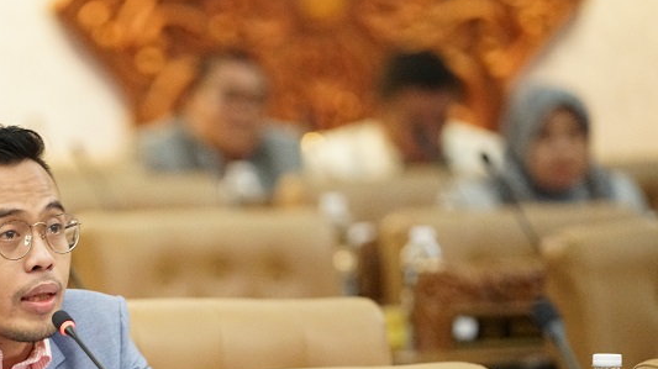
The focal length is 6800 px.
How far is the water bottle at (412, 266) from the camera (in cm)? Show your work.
Endpoints: (410, 229), (414, 342)
Real size ≈ 19.4 cm
Apparent size = √((414 - 410)² + (342 - 229)²) = 113 px
Distance = focal length × real size / apparent size = 6800 × 19.4 / 113 = 1167.4 cm
